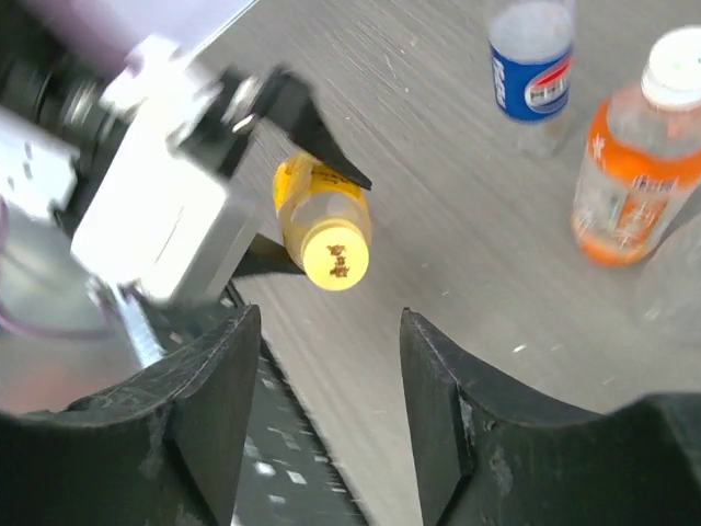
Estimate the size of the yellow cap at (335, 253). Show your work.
Actual size ~ 3.2 cm
Endpoints: (335, 218), (335, 290)
Apparent size = 290 - 218 = 72 px
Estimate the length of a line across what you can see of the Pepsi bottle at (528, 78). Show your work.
Actual size ~ 5.3 cm
Endpoints: (494, 78), (569, 78)
Apparent size = 569 - 494 = 75 px
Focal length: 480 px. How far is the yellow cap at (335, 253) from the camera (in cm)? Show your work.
Distance from the camera = focal length * actual size / apparent size = 480 * 3.2 / 72 = 21.3 cm
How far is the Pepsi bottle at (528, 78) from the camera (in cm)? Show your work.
Distance from the camera = focal length * actual size / apparent size = 480 * 5.3 / 75 = 33.9 cm
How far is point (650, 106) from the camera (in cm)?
23.5
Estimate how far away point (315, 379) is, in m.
0.459
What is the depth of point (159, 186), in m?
0.137
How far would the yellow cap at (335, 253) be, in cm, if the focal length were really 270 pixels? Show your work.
Distance from the camera = focal length * actual size / apparent size = 270 * 3.2 / 72 = 12.0 cm
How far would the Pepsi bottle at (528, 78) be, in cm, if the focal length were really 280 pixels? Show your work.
Distance from the camera = focal length * actual size / apparent size = 280 * 5.3 / 75 = 19.8 cm
